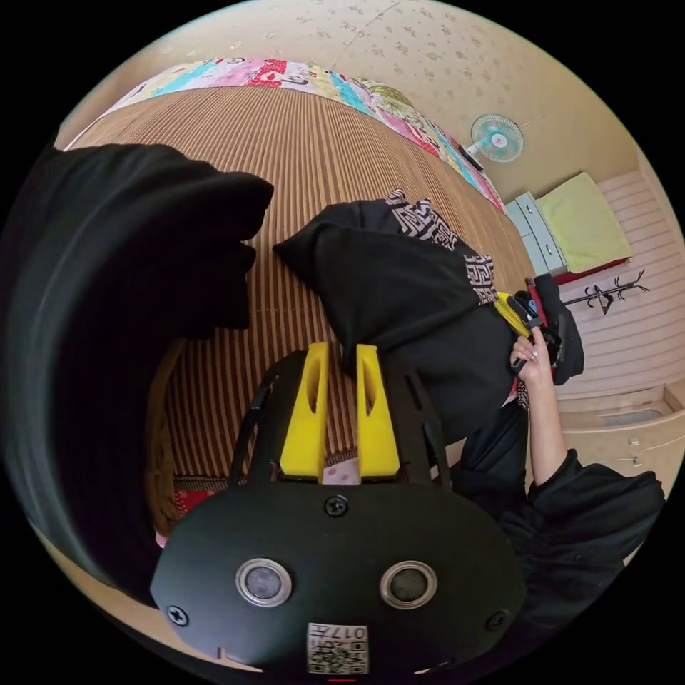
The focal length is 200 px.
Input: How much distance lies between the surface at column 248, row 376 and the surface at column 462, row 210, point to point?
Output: Roughly 28.6 inches.
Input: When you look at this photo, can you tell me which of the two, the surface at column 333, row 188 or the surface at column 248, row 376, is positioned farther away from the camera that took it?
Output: The surface at column 333, row 188.
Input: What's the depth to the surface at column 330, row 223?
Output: I'd estimate 7.7 inches.
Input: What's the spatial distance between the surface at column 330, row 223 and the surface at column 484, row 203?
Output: ~40.0 inches
